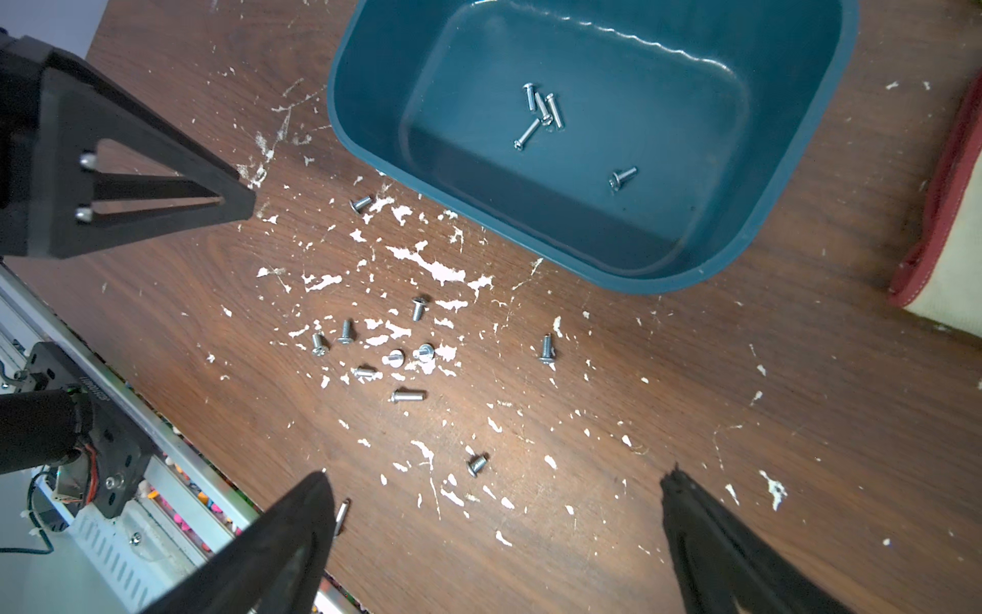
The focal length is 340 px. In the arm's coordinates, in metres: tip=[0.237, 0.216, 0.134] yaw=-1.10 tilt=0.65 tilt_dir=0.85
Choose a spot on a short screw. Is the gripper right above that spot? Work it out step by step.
Short screw: pixel (547, 356)
Where the gripper would land: (550, 413)
Offset right in the picture ≈ 0.000 m
Offset up in the picture ≈ 0.034 m
Picture right, in the arm's axes = (cos(yaw), sin(yaw)) = (cos(-1.10), sin(-1.10)) = (0.454, -0.891)
Picture up, in the arm's axes = (-sin(yaw), cos(yaw)) = (0.891, 0.454)
Move = offset right · picture right + offset up · picture up = 0.000 · (0.454, -0.891) + 0.034 · (0.891, 0.454) = (0.030, 0.015) m
Goal = tip + move = (0.237, 0.216) + (0.030, 0.015) = (0.267, 0.231) m
Length of the move = √(0.030² + 0.015²) = 0.034 m
Lined up (within 0.02 m)? 0.034 ≥ 0.02, so no
